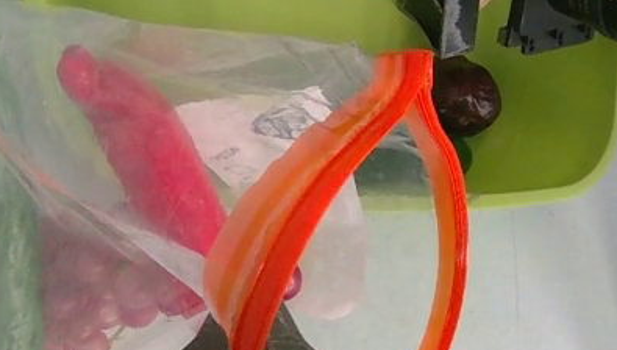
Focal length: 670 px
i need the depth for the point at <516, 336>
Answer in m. Roughly 0.486 meters.
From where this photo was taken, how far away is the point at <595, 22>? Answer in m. Depth: 0.317 meters.
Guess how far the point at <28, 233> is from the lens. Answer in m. Looks like 0.267 meters.
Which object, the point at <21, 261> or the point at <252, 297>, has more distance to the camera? The point at <21, 261> is deeper.
